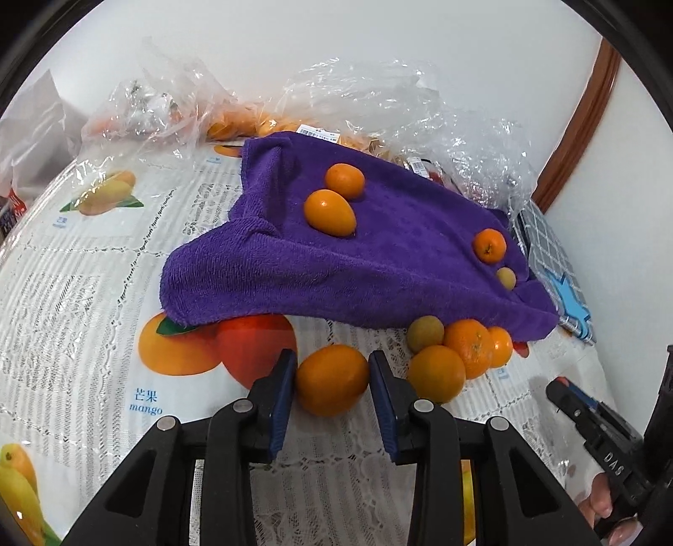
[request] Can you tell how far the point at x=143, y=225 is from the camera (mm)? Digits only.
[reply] 146
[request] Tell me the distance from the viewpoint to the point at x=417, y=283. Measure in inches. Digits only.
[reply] 5.8
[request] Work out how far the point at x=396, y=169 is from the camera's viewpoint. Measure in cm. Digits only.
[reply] 29.3
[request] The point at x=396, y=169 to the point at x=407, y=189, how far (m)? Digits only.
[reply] 0.030
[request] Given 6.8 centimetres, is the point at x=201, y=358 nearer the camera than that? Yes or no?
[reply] No
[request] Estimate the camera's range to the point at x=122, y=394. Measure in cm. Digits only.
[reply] 8.1
